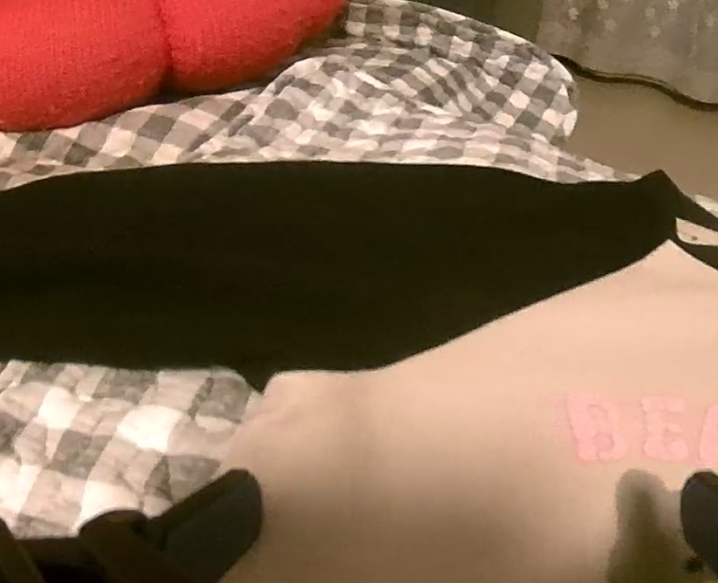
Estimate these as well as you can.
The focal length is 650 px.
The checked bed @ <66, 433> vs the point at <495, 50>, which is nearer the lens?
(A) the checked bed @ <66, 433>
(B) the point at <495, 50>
(A)
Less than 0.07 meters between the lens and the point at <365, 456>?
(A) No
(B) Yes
(A)
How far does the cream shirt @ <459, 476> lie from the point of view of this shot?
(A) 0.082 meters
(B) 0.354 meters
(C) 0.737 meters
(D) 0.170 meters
(D)
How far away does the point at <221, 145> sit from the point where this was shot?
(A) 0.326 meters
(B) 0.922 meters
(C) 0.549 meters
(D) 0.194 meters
(A)
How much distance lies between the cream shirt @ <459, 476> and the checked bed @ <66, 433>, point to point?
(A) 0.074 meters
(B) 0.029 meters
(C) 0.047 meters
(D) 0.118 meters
(D)
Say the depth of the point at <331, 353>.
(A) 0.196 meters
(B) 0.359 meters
(A)
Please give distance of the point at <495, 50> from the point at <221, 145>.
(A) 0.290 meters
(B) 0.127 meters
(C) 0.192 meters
(A)
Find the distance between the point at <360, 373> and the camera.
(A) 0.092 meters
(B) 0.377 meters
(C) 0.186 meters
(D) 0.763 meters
(C)
